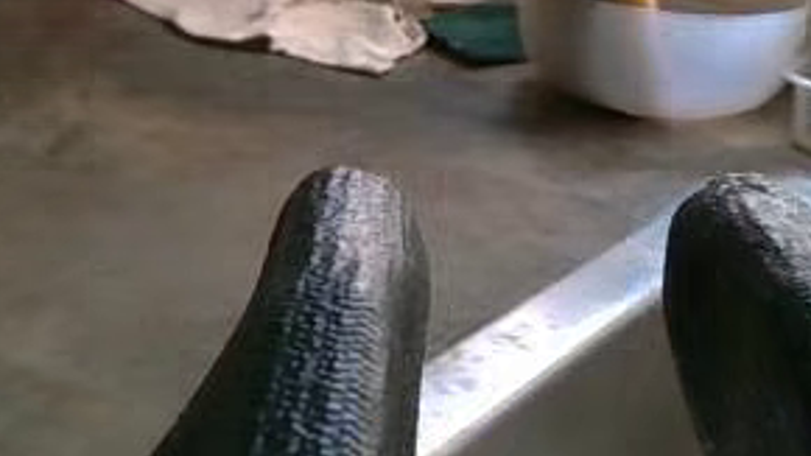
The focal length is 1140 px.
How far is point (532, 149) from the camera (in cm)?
46.7
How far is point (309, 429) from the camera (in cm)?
6.6
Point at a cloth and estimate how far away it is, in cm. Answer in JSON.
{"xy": [331, 1], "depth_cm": 64.3}
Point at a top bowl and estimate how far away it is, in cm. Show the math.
Pixel: (625, 57)
Endpoints: (523, 42), (790, 67)
Span in pixels = sqrt((790 - 523)**2 + (67 - 42)**2) = 268 px
Actual span ~ 11.8 cm
Distance from the camera = focal length * actual span / span in pixels = 1140 * 11.8 / 268 = 50.2 cm
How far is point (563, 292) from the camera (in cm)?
35.0
